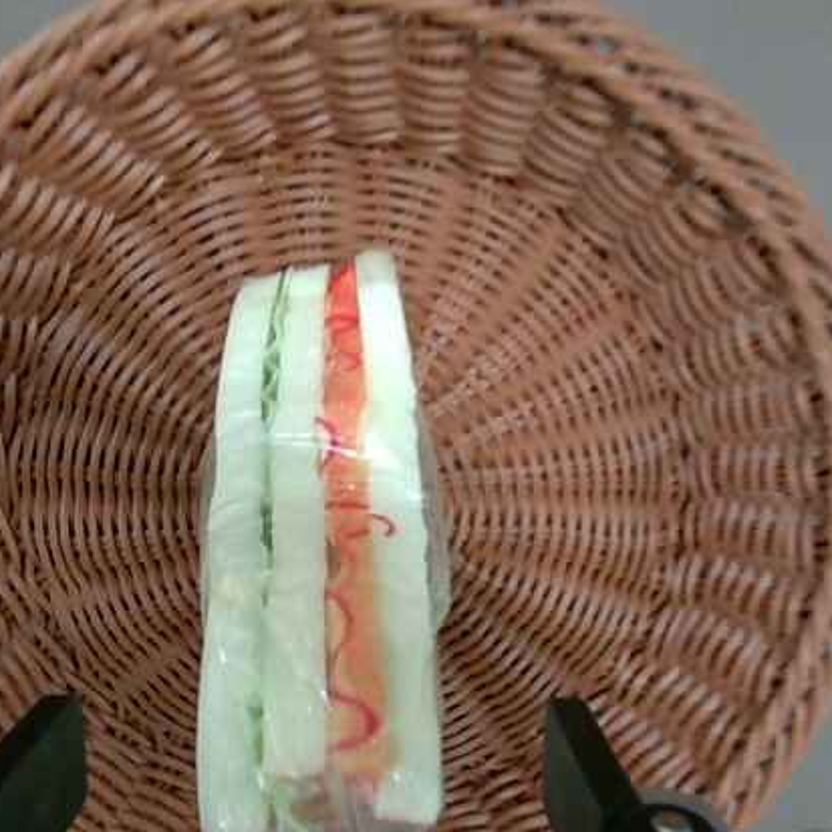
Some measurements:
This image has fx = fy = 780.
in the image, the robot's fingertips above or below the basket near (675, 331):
Below
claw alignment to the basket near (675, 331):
Right: 4.1 in / up: 3.1 in
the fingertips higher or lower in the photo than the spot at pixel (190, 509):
Lower
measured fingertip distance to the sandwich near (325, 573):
1.1 in
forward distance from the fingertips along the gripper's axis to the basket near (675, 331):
3.4 in
